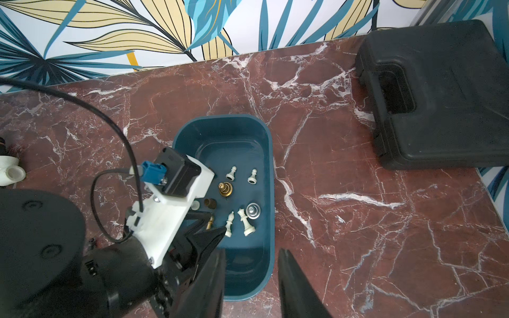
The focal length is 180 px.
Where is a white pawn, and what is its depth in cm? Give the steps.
Pixel: (250, 229)
Edges: (238, 211), (250, 233)
Apparent size = sqrt((250 - 238)**2 + (233 - 211)**2) = 25 px
Actual size ~ 3.9 cm
Distance = focal length * actual size / apparent size = 180 * 3.9 / 25 = 28.1 cm
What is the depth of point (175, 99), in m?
0.411
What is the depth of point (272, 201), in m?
0.250
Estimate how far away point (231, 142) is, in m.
0.353
